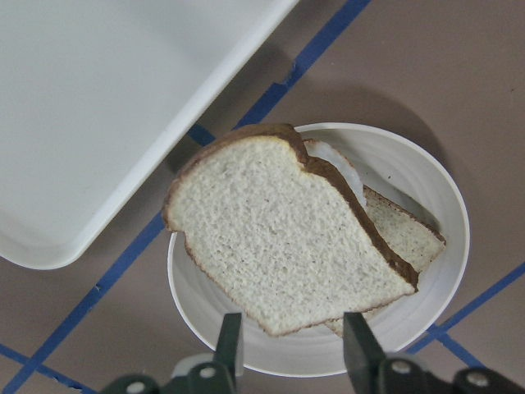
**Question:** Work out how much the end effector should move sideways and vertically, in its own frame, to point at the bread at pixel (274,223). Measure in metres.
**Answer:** In the tool frame, pointing the fingers straight at the bread at pixel (274,223) calls for a shift of 0.006 m to the left and 0.038 m up.

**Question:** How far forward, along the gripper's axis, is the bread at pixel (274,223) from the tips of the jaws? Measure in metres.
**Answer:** 0.049 m along the approach axis.

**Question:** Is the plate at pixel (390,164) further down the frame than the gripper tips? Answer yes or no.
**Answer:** No.

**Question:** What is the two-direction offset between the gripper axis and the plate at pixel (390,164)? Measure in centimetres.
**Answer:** Go 6.8 cm to the right and 6.9 cm up.

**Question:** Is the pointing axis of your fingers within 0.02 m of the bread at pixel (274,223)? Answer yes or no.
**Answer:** no

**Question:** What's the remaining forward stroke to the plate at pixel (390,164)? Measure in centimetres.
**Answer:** 8.9 cm.

